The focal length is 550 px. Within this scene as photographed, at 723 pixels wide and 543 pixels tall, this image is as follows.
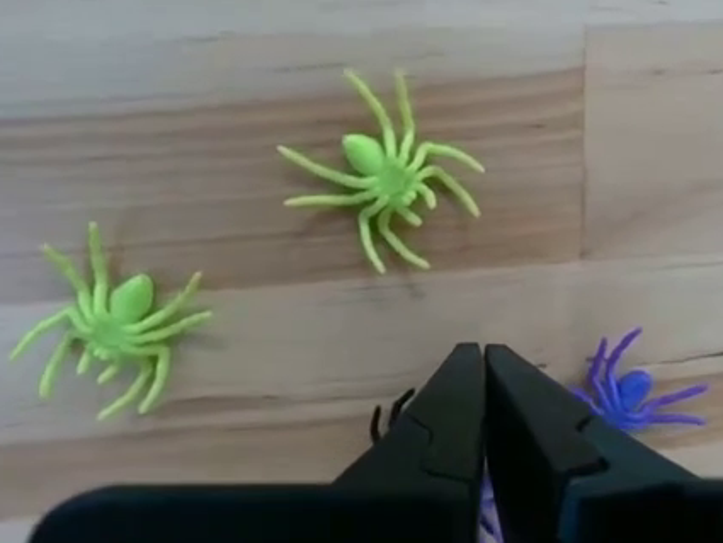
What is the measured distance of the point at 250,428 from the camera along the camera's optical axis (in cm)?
11.4

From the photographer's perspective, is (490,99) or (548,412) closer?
(548,412)

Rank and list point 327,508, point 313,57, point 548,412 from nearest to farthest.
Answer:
point 327,508 → point 548,412 → point 313,57

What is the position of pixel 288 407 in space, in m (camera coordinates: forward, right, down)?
(0.113, -0.014, 0.027)

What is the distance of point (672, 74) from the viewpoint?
0.314ft

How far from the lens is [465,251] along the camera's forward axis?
105mm

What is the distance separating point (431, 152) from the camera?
0.328 feet

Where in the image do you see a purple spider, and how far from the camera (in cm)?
(630, 394), 10.8 cm

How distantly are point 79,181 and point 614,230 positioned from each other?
99mm

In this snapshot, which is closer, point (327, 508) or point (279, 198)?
point (327, 508)

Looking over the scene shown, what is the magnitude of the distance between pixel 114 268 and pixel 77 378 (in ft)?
0.08

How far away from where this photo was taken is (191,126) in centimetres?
10.1

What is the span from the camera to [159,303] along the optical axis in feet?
0.36

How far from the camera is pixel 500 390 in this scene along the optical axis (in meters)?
0.08

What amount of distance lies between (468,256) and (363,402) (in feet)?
0.12

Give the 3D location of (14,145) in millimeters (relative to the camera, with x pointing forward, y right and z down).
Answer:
(103, -59, -22)

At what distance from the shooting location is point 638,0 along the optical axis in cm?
9.3
